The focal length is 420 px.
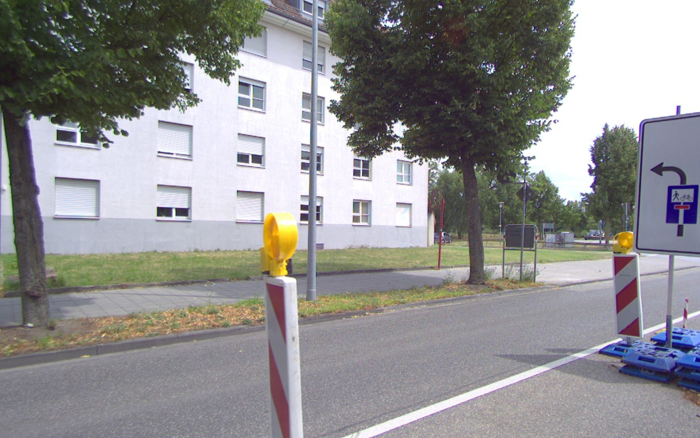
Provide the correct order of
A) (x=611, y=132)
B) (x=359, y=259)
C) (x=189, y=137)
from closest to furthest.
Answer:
1. (x=359, y=259)
2. (x=189, y=137)
3. (x=611, y=132)

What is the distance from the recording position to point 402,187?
2831 cm

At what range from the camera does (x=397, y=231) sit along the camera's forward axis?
28.1m

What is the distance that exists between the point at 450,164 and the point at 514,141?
2.89 meters

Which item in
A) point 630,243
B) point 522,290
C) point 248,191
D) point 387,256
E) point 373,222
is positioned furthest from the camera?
point 373,222

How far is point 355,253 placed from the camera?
62.7 feet

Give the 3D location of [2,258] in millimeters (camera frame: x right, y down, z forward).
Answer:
(-10763, 1173, 12583)

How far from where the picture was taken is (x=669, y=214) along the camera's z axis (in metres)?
4.88

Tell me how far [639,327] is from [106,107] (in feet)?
29.4

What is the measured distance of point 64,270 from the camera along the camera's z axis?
10.7 m

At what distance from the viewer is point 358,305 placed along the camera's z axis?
26.8ft

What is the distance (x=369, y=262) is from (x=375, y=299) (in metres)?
6.71

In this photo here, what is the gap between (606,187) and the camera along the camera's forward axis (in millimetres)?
43878

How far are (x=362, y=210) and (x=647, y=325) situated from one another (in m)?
19.6

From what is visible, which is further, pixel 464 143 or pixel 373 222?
pixel 373 222

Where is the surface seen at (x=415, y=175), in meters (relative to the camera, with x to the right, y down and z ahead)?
(4.47, -2.88, 29.30)

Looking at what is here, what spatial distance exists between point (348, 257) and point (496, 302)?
764 cm

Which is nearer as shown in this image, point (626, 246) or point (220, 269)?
point (626, 246)

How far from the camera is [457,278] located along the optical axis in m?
12.0

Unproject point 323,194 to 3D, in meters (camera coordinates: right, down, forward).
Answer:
(-1.52, -1.36, 24.08)

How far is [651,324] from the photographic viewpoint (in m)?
7.33

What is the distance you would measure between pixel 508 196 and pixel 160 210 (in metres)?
51.2

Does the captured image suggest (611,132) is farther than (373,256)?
Yes
